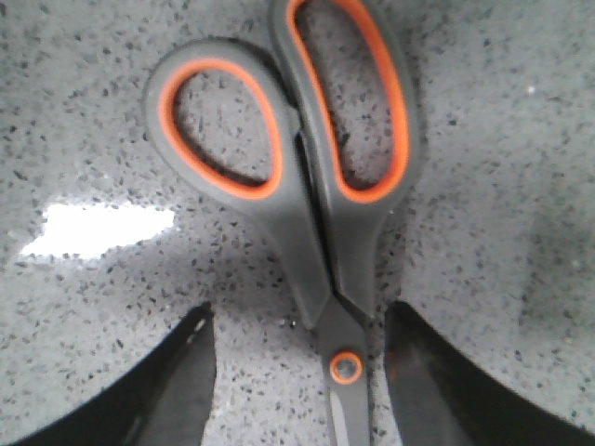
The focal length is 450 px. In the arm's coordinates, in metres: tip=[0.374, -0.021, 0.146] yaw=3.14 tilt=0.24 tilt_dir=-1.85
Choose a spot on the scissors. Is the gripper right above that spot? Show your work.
Scissors: at (321, 222)
Spot straight below the gripper: (296, 301)
Offset right in the image ≈ 0.008 m
Offset up in the image ≈ 0.025 m
Image right, in the arm's axes = (cos(yaw), sin(yaw)) = (cos(3.14), sin(3.14)) = (-1.000, 0.002)
Image up, in the arm's axes = (-sin(yaw), cos(yaw)) = (-0.002, -1.000)
Move = offset right × image right + offset up × image up = 0.008 × (-1.000, 0.002) + 0.025 × (-0.002, -1.000) = (-0.008, -0.025) m
Target = tip + move = (0.374, -0.021) + (-0.008, -0.025) = (0.366, -0.046) m
Length of the move = √((-0.008)² + (-0.025)²) = 0.026 m
Lined up (within 0.02 m)? 0.026 ≥ 0.02, so no
